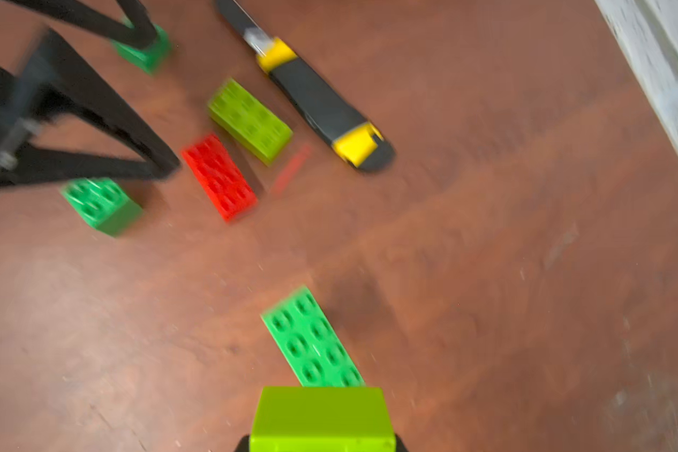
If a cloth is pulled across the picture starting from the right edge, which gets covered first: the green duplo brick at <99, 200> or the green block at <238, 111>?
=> The green block
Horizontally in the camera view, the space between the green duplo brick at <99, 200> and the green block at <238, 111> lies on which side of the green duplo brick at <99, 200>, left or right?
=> Right
